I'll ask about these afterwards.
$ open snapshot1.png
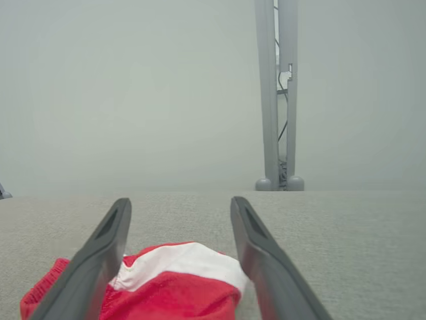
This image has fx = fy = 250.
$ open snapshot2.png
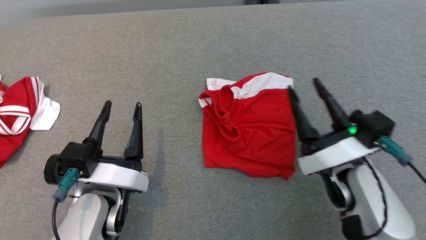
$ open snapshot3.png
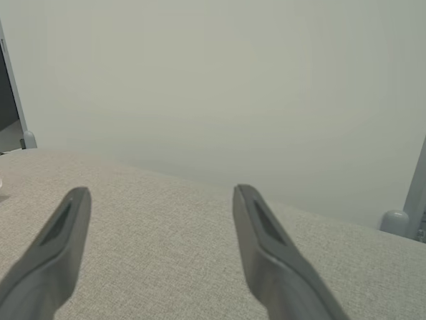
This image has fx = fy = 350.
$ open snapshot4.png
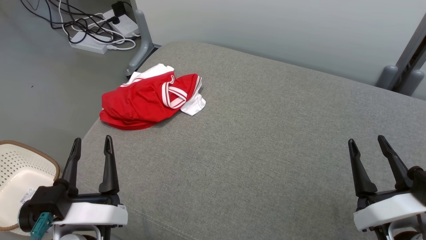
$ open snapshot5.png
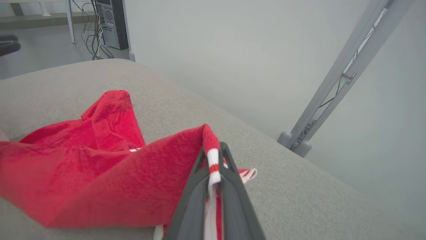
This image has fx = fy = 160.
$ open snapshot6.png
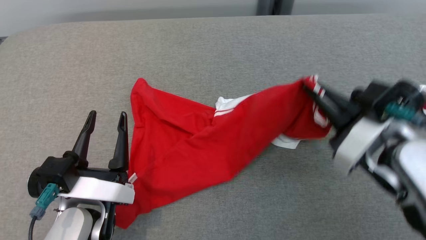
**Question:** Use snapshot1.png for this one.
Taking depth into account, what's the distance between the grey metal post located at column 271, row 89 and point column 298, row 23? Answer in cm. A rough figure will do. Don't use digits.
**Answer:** thirteen centimetres

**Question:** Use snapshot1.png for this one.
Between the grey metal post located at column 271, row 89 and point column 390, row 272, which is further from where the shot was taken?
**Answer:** the grey metal post located at column 271, row 89

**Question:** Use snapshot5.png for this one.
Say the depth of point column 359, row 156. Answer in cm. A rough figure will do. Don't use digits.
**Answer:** fifty-two centimetres

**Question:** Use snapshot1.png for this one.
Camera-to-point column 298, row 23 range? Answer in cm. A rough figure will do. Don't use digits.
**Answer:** fifty-three centimetres

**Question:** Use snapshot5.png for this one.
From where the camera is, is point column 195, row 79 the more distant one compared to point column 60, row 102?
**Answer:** yep

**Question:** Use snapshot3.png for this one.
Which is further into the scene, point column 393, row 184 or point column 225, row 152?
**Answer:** point column 225, row 152

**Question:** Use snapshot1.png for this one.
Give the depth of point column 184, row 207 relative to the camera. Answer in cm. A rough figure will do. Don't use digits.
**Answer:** thirty-five centimetres

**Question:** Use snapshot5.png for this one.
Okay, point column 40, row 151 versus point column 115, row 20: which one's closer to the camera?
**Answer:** point column 40, row 151

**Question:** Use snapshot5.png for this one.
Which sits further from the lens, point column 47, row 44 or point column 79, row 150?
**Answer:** point column 47, row 44

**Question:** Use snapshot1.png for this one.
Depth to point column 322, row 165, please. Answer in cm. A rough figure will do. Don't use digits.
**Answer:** sixty-four centimetres

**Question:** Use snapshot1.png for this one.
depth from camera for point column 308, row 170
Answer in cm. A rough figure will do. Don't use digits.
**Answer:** sixty-five centimetres

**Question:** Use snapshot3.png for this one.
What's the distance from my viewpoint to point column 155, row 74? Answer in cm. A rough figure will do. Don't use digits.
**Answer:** seventy-six centimetres

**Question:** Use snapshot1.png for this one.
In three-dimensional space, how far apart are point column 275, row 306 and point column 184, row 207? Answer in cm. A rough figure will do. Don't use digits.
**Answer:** twenty-nine centimetres

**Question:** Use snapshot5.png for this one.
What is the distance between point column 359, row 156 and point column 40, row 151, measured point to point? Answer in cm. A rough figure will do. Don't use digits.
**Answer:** seventy-eight centimetres

